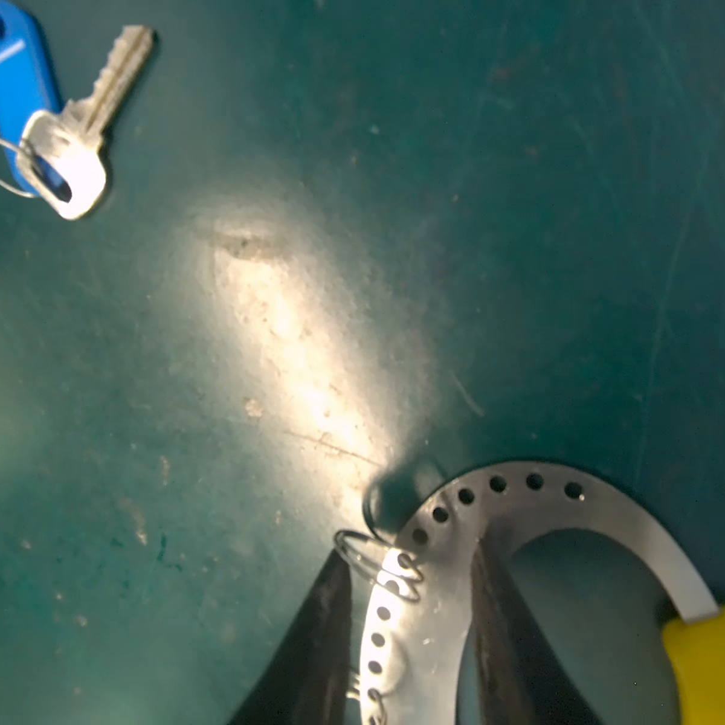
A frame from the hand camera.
quick check: the blue tag left or right of the tool tip
A: right B: left
B
wrist view, fingers at the blue tag, up or down?
A: up B: down
A
How far past the fingertips, in the pointing direction, is the blue tag?
A: 7.0 centimetres B: 10.7 centimetres C: 4.6 centimetres
A
